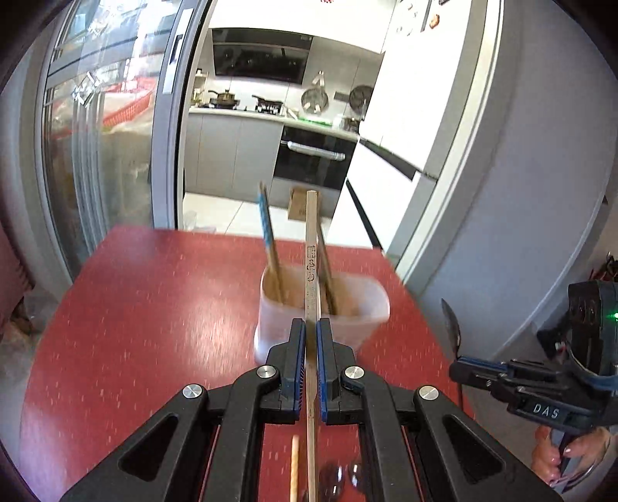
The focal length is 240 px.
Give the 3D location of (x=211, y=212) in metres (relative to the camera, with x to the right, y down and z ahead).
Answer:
(-0.788, -0.404, 1.725)

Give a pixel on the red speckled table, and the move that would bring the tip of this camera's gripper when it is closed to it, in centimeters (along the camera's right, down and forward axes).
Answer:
(155,309), offset (-25.9, 4.0, 19.8)

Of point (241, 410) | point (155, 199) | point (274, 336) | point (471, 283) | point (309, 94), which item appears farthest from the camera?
point (309, 94)

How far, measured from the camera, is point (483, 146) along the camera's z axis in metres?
0.364

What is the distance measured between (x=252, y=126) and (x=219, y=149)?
334 millimetres

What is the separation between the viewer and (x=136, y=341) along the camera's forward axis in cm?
27.2

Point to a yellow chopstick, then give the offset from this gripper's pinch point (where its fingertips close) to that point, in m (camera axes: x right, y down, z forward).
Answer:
(294,463), offset (-0.020, 0.195, 0.072)

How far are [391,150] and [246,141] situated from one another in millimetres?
1324

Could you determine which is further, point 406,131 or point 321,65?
point 321,65

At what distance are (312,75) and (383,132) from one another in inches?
59.00

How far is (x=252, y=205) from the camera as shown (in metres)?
1.957

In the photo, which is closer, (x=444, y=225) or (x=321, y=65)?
(x=444, y=225)

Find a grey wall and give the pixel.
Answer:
[522,193]

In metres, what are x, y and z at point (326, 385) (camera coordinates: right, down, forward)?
(0.005, 0.040, 0.072)

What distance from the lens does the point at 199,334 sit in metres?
0.322

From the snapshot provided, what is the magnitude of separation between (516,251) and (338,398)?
2.470 feet

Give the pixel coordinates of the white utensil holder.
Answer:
(359, 321)

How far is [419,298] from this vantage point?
0.623m

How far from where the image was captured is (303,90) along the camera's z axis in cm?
181.1

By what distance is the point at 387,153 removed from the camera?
81.2 centimetres

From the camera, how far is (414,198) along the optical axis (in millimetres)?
601

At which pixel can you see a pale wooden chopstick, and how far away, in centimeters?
[311, 247], 11.5 centimeters
